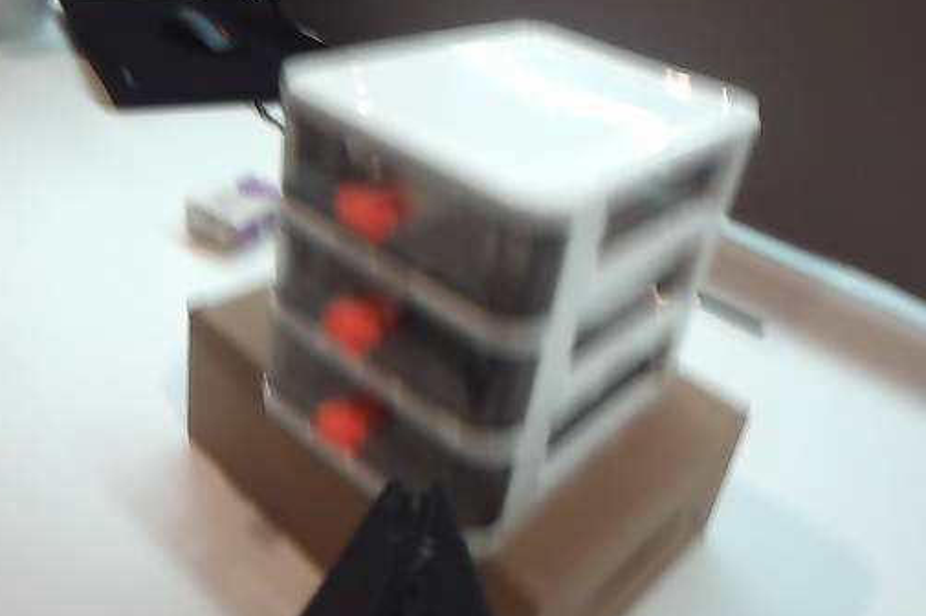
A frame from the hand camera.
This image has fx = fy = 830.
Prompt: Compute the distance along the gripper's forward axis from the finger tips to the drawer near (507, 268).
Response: About 147 millimeters

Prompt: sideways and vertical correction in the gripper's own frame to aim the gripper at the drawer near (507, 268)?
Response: Right: 9 millimeters; down: 75 millimeters

